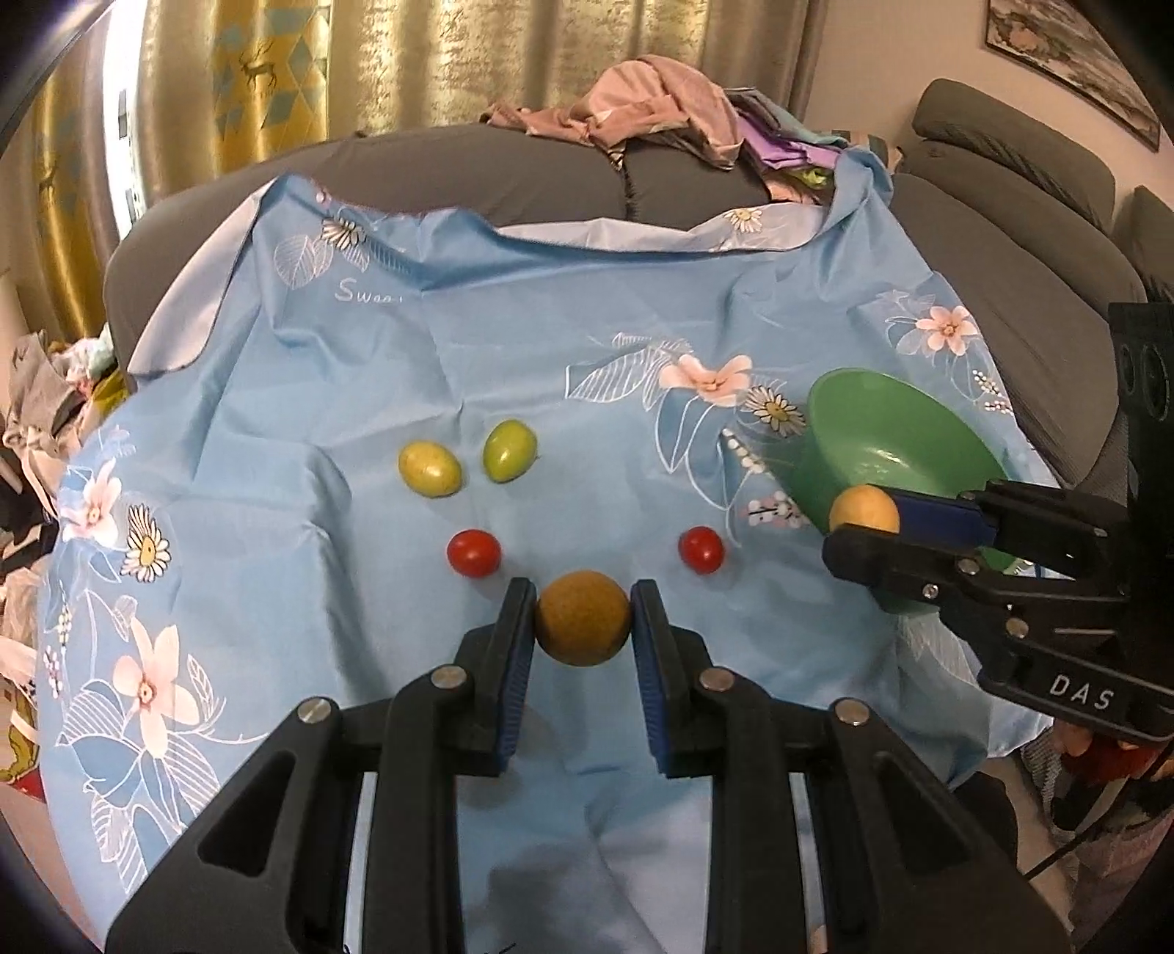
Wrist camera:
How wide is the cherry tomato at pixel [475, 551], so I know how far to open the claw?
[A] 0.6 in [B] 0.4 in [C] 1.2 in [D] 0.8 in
[C]
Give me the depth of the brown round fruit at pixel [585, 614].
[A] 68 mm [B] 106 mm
[B]
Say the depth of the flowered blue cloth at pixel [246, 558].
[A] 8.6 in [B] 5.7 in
[A]
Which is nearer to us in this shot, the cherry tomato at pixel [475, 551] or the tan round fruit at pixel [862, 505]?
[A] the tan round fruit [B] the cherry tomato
[A]
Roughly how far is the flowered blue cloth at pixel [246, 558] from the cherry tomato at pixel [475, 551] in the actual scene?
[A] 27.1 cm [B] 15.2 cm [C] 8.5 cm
[B]
